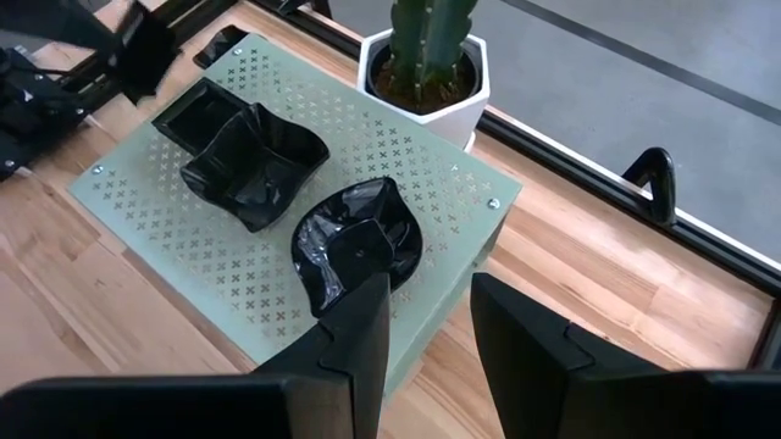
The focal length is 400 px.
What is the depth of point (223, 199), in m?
0.292
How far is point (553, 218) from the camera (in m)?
0.467
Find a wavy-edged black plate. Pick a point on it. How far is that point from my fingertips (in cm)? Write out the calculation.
Where the fingertips would meet: pixel (435, 286), depth: about 10.9 cm
Wavy-edged black plate: pixel (356, 235), depth: about 27.8 cm
Ahead = object depth - fingertip depth = 27.8 - 10.9 = 16.9 cm
Right of the fingertips: about -3.9 cm
Down from the fingertips: about -0.7 cm
Distance = sqrt(ahead^2 + right^2 + down^2) = sqrt(16.9^2 + (-3.9)^2 + (-0.7)^2) = 17.4 cm
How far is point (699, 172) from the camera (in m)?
1.435
